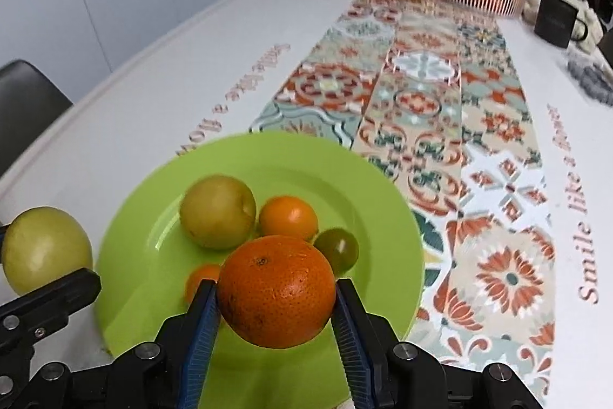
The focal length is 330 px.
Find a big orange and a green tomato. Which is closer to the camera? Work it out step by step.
Big orange: pixel (275, 286), depth ≈ 9.9 cm
Green tomato: pixel (338, 245), depth ≈ 19.3 cm
Comparison: 9.9 < 19.3
Closer to the camera: big orange
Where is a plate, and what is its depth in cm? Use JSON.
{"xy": [254, 386], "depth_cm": 15.9}
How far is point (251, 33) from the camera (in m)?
0.48
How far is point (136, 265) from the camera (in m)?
0.22
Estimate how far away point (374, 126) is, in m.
0.30
